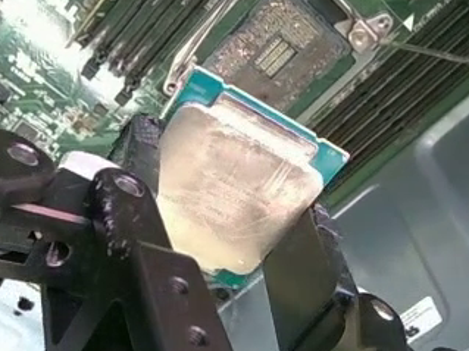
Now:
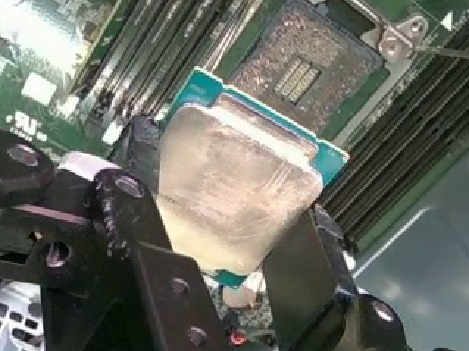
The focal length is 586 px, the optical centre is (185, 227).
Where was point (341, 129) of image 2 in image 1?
[308, 107]
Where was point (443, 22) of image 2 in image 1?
[405, 22]
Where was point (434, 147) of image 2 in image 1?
[386, 132]
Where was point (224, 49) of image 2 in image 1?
[215, 20]
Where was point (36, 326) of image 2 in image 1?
hidden
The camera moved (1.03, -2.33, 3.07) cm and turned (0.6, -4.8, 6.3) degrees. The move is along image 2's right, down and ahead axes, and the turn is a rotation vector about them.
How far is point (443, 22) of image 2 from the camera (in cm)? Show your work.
Same point in image 1: (405, 22)
Lens distortion: small
With the camera's turn undone = (405, 22) rotated by (-0.6, 4.8, -6.3) degrees = (437, -4)
Disparity in y = -4 − 22 = -26 px
Pixels from centre = -4 − 227 = -231 px
Depth = (focal length × move down − pixels from centre × move ahead) ÷ disparity = (586 × (-2.33) − (-231) × 3.07) ÷ (-26) = (-1365.38 − (-709.17)) ÷ (-26) = -656.21 ÷ (-26) = 25.2 cm
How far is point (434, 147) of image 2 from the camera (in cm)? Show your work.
Same point in image 1: (386, 132)
Lens distortion: small
With the camera's turn undone = (386, 132) rotated by (-0.6, 4.8, -6.3) degrees = (430, 110)
Disparity in y = 110 − 147 = -37 px
Pixels from centre = 110 − 227 = -117 px
Depth = (focal length × move down − pixels from centre × move ahead) ÷ disparity = (586 × (-2.33) − (-117) × 3.07) ÷ (-37) = (-1365.38 − (-359.19)) ÷ (-37) = -1006.19 ÷ (-37) = 27.2 cm
